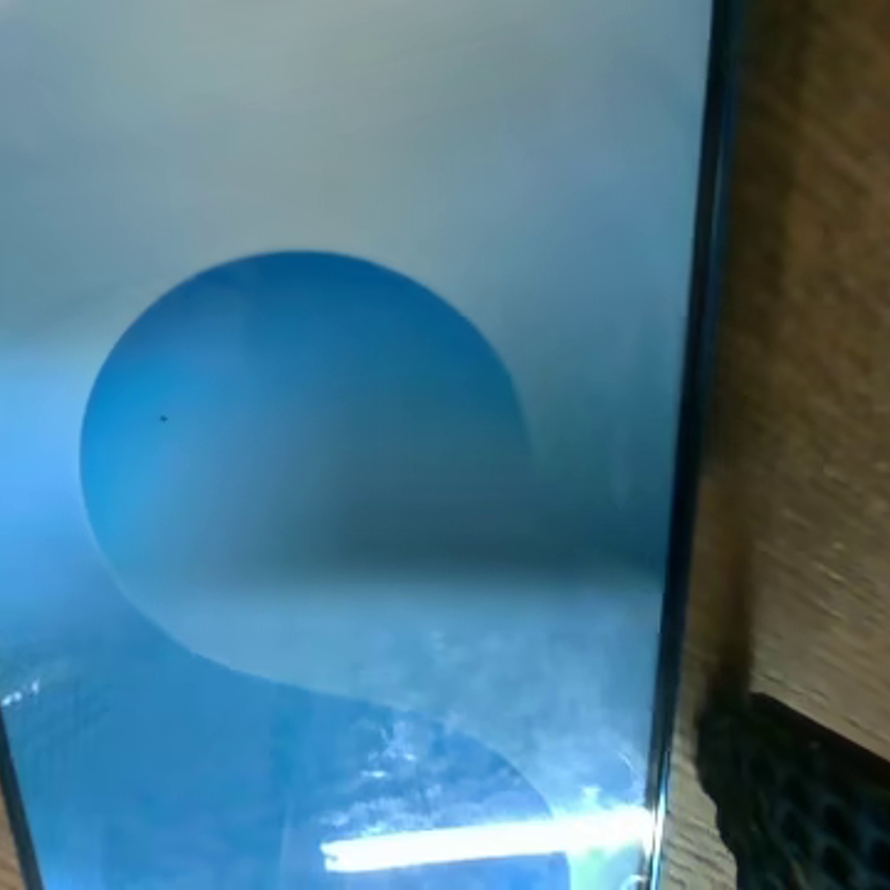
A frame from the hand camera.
(1) Relative to the gripper, where exactly is the phone at (332,804): left/right, above/below, ahead/behind (m)?
Solution: 0.002 meters left, 0.009 meters down and 0.003 meters back
